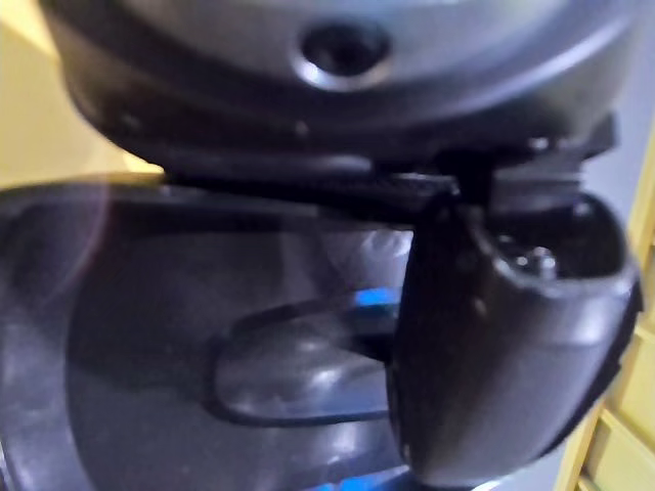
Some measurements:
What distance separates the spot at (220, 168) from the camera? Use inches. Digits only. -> 2.2
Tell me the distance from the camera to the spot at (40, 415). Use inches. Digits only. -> 3.2
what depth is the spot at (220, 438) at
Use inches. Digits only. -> 3.8
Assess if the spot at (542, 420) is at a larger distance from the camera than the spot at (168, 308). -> no
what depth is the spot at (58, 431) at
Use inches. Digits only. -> 3.3
